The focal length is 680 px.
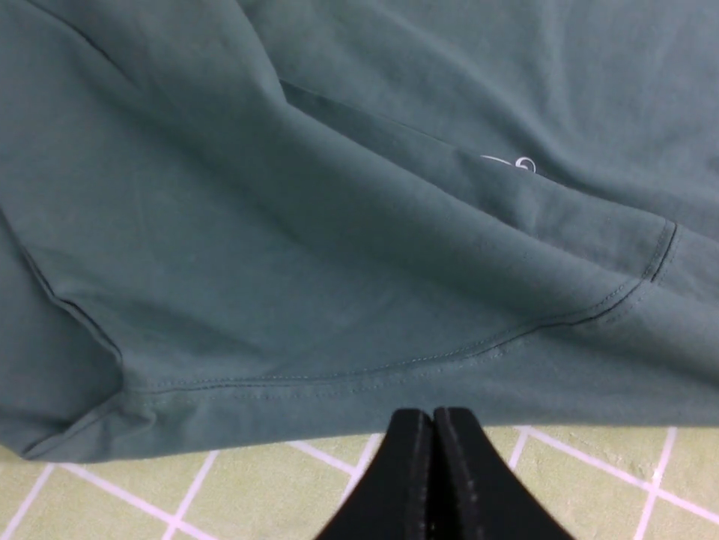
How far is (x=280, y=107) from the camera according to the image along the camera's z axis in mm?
264

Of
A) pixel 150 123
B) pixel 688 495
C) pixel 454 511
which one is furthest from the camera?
pixel 150 123

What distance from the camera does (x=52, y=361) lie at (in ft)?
0.840

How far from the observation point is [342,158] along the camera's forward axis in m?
0.258

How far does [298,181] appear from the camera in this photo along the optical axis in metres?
0.265

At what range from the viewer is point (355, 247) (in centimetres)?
26.5

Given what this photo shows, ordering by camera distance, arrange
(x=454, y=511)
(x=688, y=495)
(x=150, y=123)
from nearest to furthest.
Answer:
(x=454, y=511) → (x=688, y=495) → (x=150, y=123)

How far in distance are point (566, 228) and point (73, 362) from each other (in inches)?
7.67

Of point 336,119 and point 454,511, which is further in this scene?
point 336,119

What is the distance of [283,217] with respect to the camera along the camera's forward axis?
0.895 feet

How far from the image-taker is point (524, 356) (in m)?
0.252

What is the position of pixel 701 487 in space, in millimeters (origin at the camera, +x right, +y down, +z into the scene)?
(124, 79, 237)

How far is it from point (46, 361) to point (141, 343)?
34mm

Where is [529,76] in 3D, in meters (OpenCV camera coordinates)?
(0.075, -0.086, 0.299)

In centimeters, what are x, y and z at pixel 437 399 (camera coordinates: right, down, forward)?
(2.9, 4.8, 24.7)

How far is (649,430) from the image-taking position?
0.245 meters

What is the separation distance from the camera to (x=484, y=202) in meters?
0.277

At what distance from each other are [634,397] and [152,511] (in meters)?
0.176

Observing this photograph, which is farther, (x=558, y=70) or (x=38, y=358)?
(x=558, y=70)

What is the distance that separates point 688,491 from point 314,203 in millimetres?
174

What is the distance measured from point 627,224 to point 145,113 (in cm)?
20.3

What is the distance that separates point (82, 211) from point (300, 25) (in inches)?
4.88
